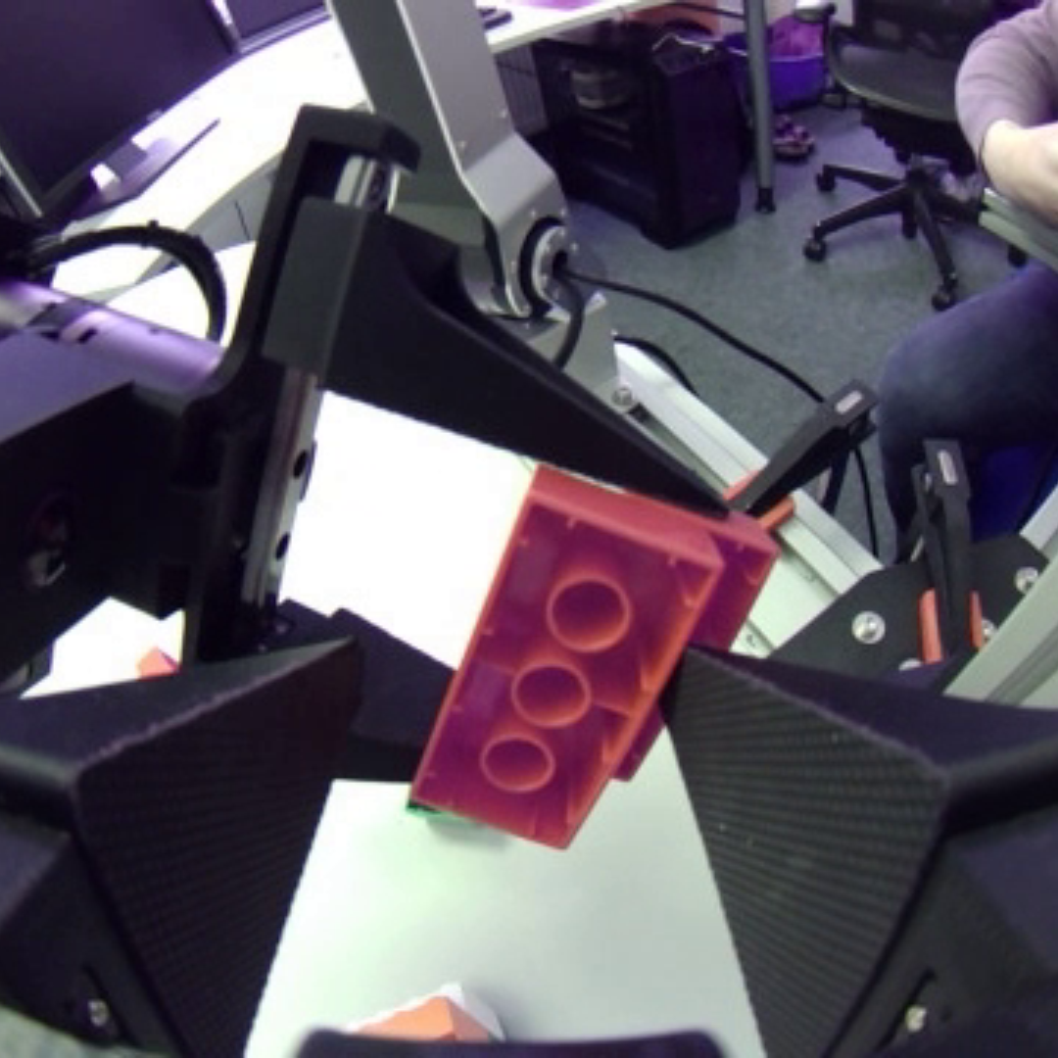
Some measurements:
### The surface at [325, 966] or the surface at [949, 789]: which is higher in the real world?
The surface at [949, 789]

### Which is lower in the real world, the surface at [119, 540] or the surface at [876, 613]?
The surface at [876, 613]

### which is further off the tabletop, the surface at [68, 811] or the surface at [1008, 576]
The surface at [68, 811]

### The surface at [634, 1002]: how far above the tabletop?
~0.000 m

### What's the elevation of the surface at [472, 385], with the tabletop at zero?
~0.233 m

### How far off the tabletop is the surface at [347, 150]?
~0.264 m

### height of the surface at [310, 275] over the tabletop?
~0.254 m

